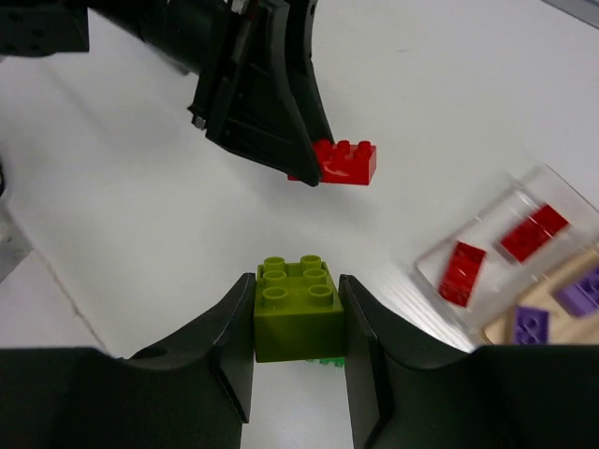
the olive-green square brick at [298, 301] z-depth = 13.0 centimeters
the surface at [356, 286] z-depth = 12.5 centimeters
the surface at [433, 257] z-depth = 40.8 centimeters
the surface at [563, 296] z-depth = 35.7 centimeters
the surface at [436, 283] z-depth = 40.0 centimeters
the surface at [562, 83] z-depth = 42.2 centimeters
